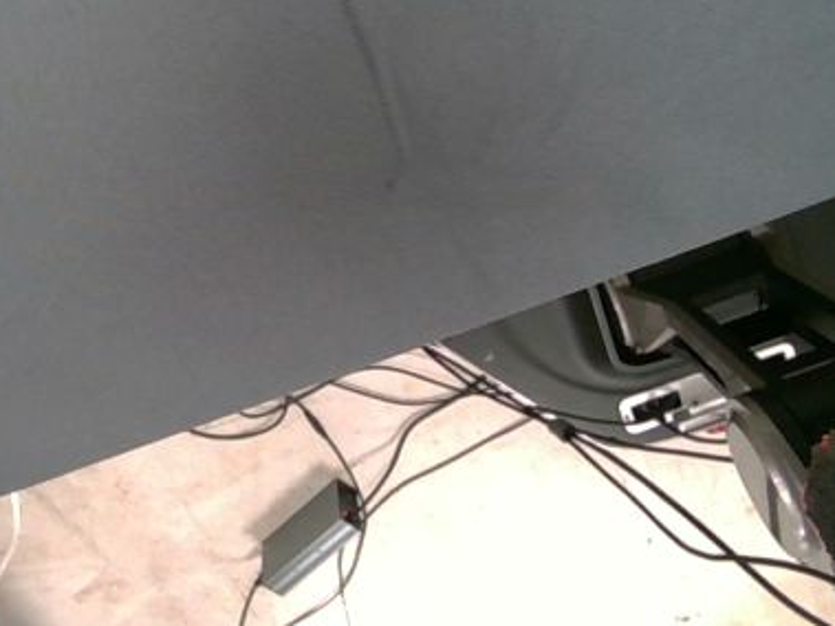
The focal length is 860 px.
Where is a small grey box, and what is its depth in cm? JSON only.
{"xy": [320, 527], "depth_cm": 150.2}
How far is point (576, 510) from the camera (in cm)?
159.7
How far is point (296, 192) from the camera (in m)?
0.283
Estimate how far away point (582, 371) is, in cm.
103.7
